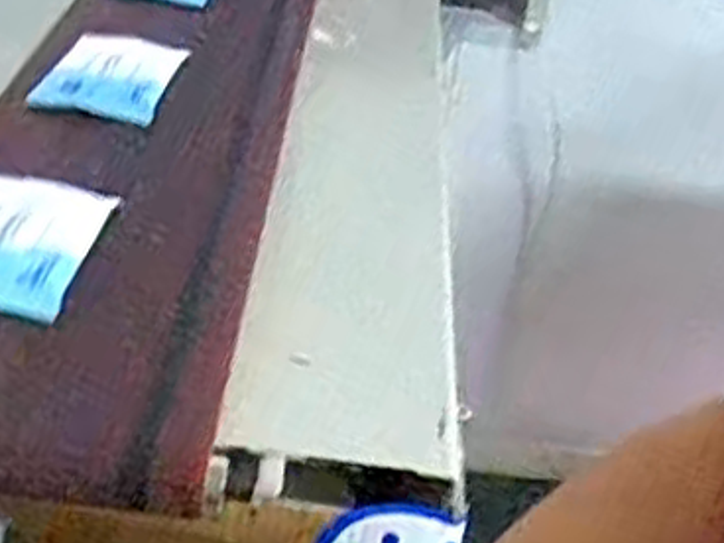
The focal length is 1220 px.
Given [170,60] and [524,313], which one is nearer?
[170,60]

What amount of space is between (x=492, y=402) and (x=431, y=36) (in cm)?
64.8

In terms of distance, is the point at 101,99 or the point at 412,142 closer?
the point at 101,99

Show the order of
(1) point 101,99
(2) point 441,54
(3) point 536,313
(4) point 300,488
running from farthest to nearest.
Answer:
(3) point 536,313
(2) point 441,54
(1) point 101,99
(4) point 300,488

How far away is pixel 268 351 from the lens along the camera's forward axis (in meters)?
0.645

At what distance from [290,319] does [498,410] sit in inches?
57.35

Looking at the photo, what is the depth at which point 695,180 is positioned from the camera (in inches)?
74.59

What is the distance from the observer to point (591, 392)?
2.054 m

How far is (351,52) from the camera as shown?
1.802 metres

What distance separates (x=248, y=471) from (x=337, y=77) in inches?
52.03

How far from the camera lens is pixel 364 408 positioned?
23.89 inches

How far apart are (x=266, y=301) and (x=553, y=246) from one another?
1.330m

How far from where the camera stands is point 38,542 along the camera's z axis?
0.606 meters

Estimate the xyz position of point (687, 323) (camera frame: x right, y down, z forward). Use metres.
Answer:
(0.527, 0.085, 1.987)

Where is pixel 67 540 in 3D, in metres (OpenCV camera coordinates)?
(-0.147, 0.135, 0.605)

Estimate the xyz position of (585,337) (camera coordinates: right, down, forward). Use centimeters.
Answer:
(36.3, 10.7, 198.9)

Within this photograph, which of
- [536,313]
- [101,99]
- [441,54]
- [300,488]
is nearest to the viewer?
[300,488]

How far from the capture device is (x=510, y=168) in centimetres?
183.8

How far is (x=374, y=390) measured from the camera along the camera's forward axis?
615mm

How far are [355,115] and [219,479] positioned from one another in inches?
53.61

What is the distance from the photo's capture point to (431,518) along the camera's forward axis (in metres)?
0.585

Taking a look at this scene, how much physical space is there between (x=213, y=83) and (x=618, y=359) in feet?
3.576

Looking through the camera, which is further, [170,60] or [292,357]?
[170,60]
